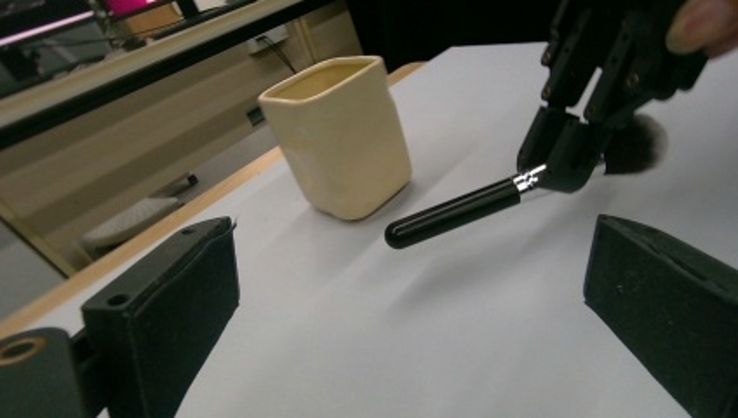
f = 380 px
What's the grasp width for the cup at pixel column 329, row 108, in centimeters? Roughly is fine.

9 centimeters

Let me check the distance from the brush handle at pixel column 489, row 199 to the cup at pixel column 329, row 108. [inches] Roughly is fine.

5 inches

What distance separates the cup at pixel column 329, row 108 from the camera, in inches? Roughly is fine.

10 inches

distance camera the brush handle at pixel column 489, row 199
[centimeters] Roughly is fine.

21 centimeters

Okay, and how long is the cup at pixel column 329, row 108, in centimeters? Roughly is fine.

13 centimeters

